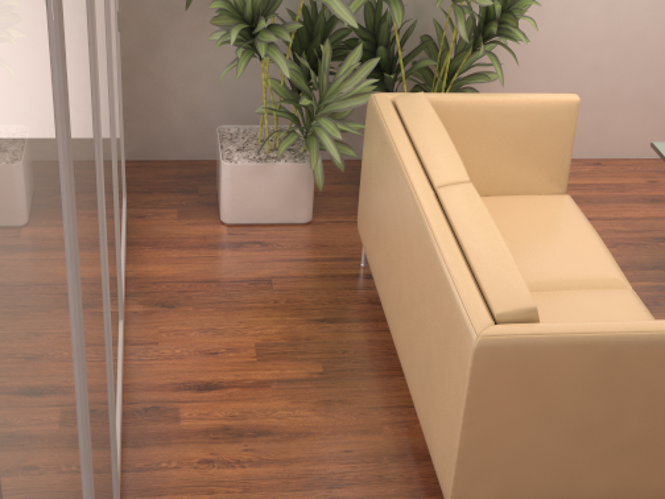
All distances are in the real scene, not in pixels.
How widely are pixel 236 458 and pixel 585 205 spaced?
2.58 meters

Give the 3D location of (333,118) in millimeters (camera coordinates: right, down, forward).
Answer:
(3, -583, 5257)

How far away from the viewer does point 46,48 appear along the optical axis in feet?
5.24

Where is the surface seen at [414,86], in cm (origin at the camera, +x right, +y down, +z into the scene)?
(38, -75, 547)

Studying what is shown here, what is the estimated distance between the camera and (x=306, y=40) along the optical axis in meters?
5.32

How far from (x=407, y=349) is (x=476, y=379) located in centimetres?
80

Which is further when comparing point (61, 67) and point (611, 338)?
point (611, 338)

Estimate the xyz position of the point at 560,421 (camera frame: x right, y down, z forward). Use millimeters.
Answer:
(658, 499, 3355)

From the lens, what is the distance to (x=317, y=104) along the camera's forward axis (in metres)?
5.09

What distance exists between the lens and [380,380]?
14.2 feet

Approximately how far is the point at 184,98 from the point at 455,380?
2852mm

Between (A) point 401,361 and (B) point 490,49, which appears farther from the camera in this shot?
(B) point 490,49

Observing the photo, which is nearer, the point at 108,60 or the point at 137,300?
the point at 108,60

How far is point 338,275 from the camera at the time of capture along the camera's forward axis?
5003 mm

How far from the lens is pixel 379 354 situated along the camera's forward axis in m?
4.49

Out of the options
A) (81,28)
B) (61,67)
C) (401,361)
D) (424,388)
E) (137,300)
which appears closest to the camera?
(61,67)

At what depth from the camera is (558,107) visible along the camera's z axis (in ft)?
15.6

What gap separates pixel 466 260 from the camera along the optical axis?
358 centimetres

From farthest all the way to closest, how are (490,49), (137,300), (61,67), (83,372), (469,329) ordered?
(490,49)
(137,300)
(469,329)
(83,372)
(61,67)

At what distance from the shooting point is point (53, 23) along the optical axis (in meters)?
1.72

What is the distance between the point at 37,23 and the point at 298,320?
10.7 ft

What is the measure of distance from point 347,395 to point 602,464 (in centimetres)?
109

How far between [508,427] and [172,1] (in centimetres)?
301
